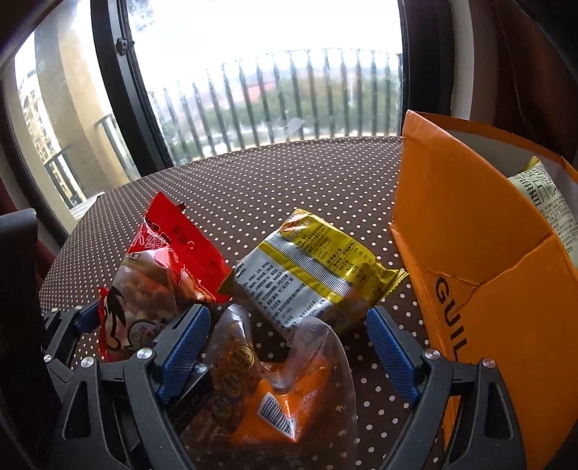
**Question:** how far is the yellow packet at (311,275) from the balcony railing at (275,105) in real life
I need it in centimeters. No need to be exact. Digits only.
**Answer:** 57

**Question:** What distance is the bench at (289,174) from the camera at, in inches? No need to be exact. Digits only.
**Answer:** 11

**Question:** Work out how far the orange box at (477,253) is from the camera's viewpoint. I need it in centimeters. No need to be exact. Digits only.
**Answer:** 8

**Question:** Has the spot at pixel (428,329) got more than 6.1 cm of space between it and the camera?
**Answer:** Yes

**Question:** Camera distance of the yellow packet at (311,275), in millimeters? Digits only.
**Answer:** 125

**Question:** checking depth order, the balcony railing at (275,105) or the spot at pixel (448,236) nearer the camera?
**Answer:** spot at pixel (448,236)

